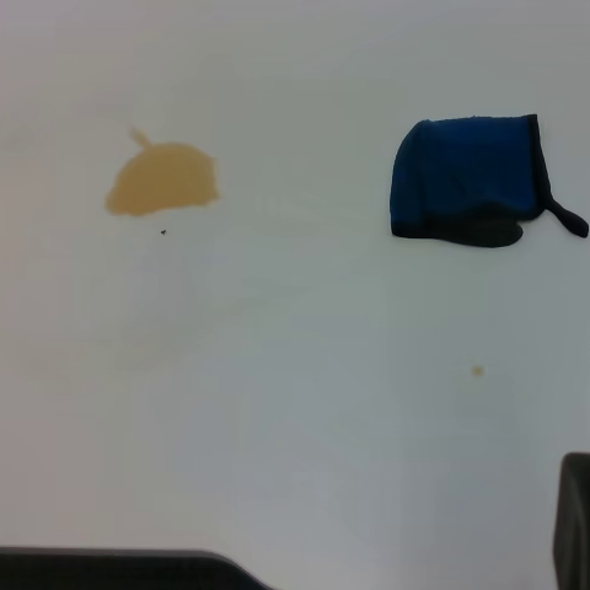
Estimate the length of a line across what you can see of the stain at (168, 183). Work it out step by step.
Physical span ≈ 8.6 cm
Opposite edges: (121, 170), (217, 198)
Span in pixels = √((217 - 121)² + (198 - 170)²) = 100 px
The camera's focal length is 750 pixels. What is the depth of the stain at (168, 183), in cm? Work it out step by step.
Distance = focal length × physical span / span in pixels = 750 × 8.6 / 100 = 64.5 cm
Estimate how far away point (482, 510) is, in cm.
46.6
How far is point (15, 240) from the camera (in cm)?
58.4
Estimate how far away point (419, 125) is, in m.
0.627
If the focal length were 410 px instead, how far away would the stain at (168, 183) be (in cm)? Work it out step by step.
Distance = focal length × physical span / span in pixels = 410 × 8.6 / 100 = 35.3 cm
